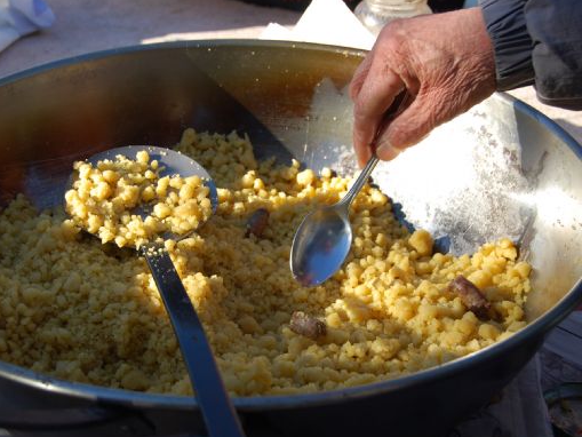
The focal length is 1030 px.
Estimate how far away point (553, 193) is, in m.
0.71
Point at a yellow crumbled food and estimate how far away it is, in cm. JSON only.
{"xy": [226, 285], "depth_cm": 73.2}
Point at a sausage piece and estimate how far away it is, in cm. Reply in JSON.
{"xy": [471, 298], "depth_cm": 68.4}
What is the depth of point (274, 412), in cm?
53.3
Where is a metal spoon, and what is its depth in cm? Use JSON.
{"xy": [333, 222], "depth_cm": 76.6}
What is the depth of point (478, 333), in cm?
66.3
